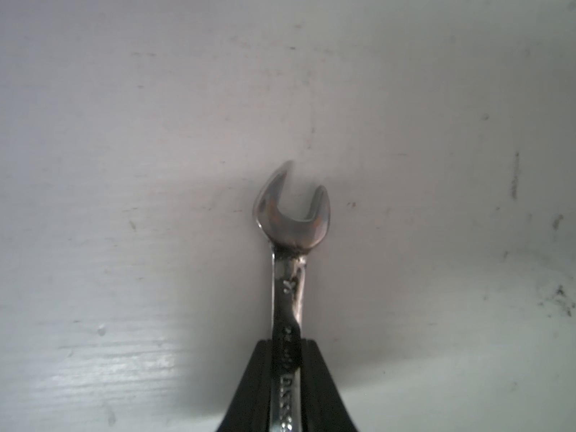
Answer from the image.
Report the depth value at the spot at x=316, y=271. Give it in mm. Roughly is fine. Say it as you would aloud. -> Ninety-nine millimetres.
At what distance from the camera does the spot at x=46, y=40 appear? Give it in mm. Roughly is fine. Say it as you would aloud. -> Seventy-five millimetres.
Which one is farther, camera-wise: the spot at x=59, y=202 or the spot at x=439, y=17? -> The spot at x=439, y=17.
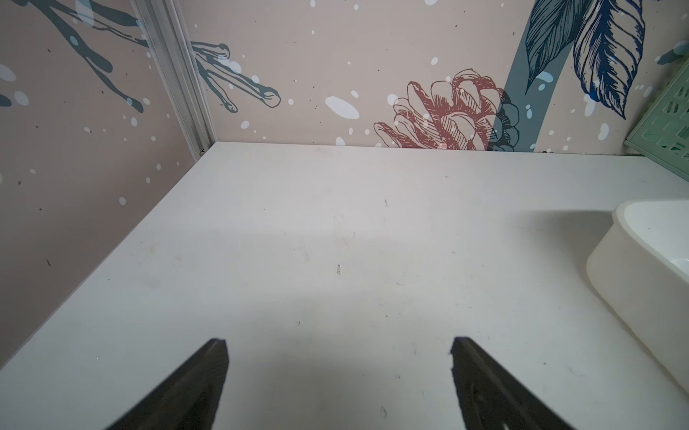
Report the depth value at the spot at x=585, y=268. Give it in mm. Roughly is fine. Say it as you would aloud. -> Two hundred forty-four millimetres.
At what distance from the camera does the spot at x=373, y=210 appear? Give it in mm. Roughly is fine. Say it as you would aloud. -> Three hundred nine millimetres.
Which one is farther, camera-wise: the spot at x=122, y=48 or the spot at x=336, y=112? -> The spot at x=336, y=112.
